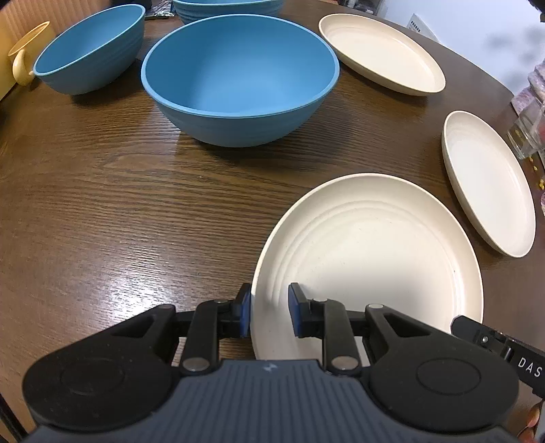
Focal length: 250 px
How far from the camera would you say the spot at pixel (143, 342) is (m)?
The spot at pixel (143, 342) sits 0.065 m from the camera.
How far from the camera would you say the table at (102, 211) is (m)?
The table at (102, 211) sits 0.178 m from the camera.
How far from the camera would you say the spot at pixel (303, 287) is (m)?
The spot at pixel (303, 287) sits 0.162 m from the camera.
How far from the camera would you say the blue bowls at (238, 78) is (m)?
The blue bowls at (238, 78) sits 0.215 m from the camera.
How far from the camera would you say the spot at pixel (173, 214) is (m)?
The spot at pixel (173, 214) sits 0.184 m from the camera.
How far from the camera would you say the spot at pixel (374, 113) is (m)?
The spot at pixel (374, 113) sits 0.243 m from the camera.
What's the range from the camera to the spot at pixel (226, 240) (m)?
Seen from the camera, the spot at pixel (226, 240) lies at a depth of 0.182 m.
nearer the camera? the spot at pixel (318, 113) or the spot at pixel (401, 64)
Checking the spot at pixel (318, 113) against the spot at pixel (401, 64), the one with less depth is the spot at pixel (318, 113).
